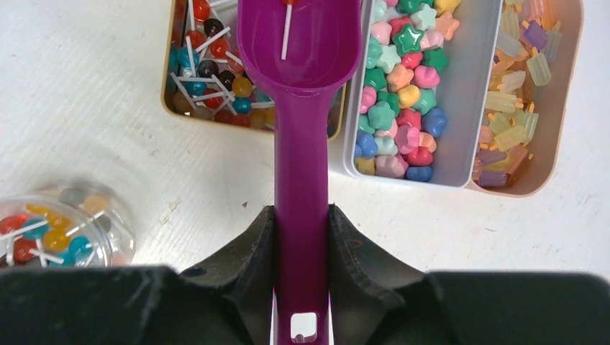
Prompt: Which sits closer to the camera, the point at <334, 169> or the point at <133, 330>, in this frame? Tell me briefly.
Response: Closer: the point at <133, 330>

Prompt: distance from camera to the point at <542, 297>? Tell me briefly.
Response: Around 0.032 meters.

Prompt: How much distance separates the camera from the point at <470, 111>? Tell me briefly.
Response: I'd say 0.234 meters.

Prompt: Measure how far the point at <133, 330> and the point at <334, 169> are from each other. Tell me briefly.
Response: 0.237 meters or so.

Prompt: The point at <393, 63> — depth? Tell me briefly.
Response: I'd say 0.250 meters.

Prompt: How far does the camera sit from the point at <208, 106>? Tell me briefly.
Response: Approximately 0.222 meters.

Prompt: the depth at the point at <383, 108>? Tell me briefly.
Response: Maybe 0.240 meters.

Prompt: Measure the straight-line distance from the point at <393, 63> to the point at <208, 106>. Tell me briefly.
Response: Best guess: 0.149 meters.

